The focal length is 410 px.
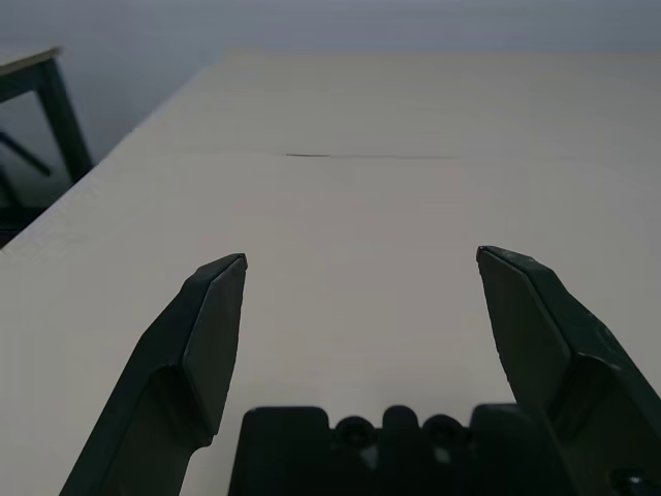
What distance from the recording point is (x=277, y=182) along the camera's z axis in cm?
38.6

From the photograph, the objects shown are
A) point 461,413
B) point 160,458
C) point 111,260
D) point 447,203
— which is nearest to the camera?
point 160,458

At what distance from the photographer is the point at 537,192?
14.80 inches

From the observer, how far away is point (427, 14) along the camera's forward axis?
762mm

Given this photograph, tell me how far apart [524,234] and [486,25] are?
61.5 centimetres

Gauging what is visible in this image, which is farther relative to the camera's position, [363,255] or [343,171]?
[343,171]

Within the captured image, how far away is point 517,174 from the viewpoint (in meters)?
0.406

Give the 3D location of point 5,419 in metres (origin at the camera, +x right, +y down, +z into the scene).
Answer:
(-0.150, 0.077, 0.186)

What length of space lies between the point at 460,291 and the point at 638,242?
0.542 ft

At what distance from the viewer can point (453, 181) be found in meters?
0.393

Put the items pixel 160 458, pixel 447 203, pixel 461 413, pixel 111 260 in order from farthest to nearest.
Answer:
pixel 447 203 > pixel 111 260 > pixel 461 413 > pixel 160 458

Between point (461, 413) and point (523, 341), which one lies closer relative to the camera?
point (523, 341)

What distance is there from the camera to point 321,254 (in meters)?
0.295

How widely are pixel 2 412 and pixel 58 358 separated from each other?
0.108 feet

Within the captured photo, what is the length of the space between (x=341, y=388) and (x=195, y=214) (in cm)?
20.2

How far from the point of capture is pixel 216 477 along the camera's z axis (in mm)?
168

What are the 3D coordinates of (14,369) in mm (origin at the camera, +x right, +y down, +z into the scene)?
(-163, 61, 209)

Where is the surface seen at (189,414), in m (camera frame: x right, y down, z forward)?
(-0.029, 0.034, 0.084)

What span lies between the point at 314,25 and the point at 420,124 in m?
0.441

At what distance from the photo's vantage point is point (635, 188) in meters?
0.381

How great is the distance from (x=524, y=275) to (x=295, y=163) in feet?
1.143

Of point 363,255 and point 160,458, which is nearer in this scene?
point 160,458

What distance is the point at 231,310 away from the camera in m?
0.112
